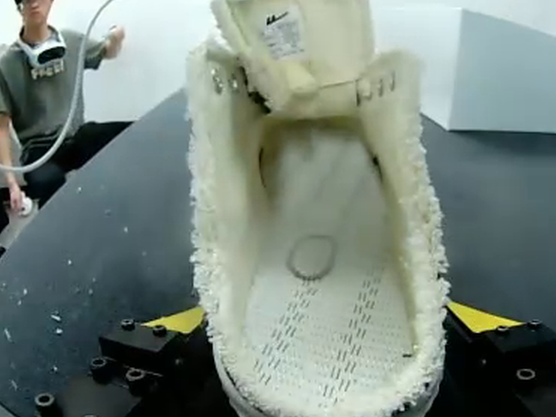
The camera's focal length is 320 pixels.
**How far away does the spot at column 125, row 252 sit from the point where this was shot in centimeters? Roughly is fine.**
17

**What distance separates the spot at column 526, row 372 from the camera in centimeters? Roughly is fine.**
5

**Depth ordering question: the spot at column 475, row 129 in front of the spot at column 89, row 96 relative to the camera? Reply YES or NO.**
YES.

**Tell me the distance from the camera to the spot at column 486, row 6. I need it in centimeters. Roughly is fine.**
116

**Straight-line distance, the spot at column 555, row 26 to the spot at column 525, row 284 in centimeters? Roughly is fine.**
218

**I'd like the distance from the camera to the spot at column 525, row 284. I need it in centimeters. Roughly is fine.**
12

